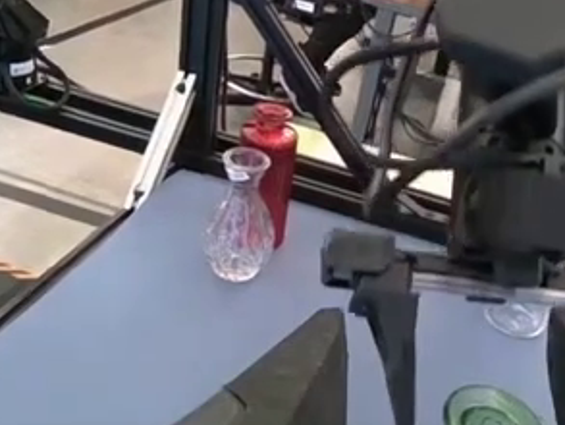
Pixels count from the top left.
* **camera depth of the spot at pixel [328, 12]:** 2.12 m
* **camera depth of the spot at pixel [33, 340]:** 0.48 m
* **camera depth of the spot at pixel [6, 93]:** 0.79 m
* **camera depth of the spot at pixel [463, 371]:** 0.50 m
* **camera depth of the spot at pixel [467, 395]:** 0.32 m
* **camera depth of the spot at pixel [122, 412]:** 0.43 m
